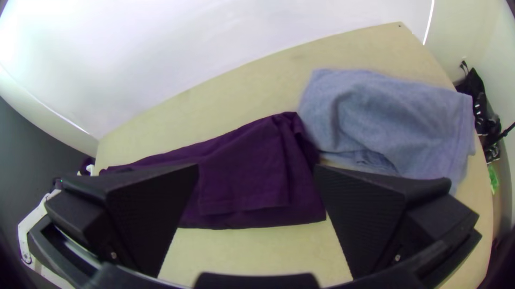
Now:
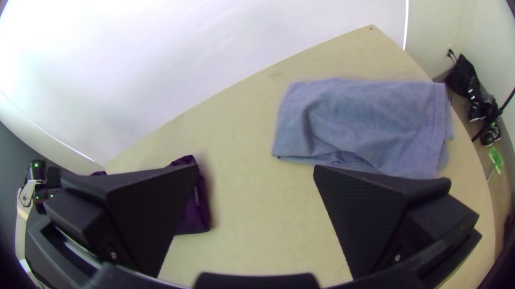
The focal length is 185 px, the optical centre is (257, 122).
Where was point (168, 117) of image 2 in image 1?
[172, 92]
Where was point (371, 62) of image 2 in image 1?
[399, 60]
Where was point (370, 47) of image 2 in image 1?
[399, 44]
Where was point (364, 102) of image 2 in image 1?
[397, 101]
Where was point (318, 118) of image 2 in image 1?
[349, 111]
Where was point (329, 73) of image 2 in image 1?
[356, 63]
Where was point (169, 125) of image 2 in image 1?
[173, 101]
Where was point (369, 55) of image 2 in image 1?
[398, 53]
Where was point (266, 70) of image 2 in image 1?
[287, 52]
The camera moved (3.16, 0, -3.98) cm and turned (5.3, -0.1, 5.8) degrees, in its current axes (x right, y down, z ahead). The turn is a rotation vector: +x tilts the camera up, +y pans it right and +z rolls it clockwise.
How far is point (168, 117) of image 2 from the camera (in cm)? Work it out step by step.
Match in image 1: (172, 92)
Lens distortion: too large to triangulate
Depth by eye ≈ 69.0 cm
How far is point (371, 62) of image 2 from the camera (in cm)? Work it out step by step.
Match in image 1: (399, 60)
Lens distortion: too large to triangulate
Depth by eye ≈ 32.8 cm
